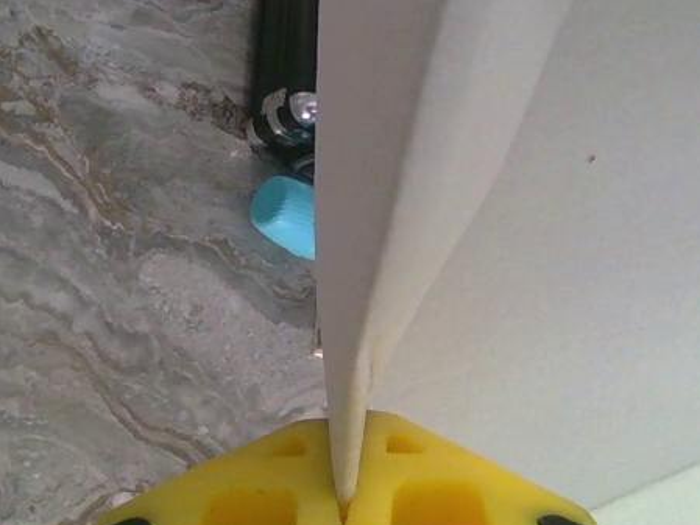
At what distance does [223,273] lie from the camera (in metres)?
0.370

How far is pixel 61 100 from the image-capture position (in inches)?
12.25

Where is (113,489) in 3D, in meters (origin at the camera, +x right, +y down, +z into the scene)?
(-0.113, 0.108, 0.293)

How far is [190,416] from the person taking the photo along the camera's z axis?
1.092ft

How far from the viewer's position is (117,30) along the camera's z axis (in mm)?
347

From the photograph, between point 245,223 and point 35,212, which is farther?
point 245,223

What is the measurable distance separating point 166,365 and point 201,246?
7.3 cm

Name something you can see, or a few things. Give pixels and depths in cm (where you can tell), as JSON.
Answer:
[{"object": "box", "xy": [604, 161]}, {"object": "case", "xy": [293, 22], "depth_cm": 39.6}]

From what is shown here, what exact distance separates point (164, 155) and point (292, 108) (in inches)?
3.22

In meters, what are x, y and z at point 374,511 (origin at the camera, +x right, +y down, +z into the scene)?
(0.003, 0.026, 0.066)

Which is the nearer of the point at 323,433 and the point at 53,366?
the point at 323,433

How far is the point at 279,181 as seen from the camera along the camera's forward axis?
37.5 cm

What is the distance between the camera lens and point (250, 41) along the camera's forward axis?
1.415ft

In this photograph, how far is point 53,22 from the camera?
0.316 meters

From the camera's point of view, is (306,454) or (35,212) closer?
(306,454)

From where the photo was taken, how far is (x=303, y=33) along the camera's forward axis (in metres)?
0.387

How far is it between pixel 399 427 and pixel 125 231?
0.893ft
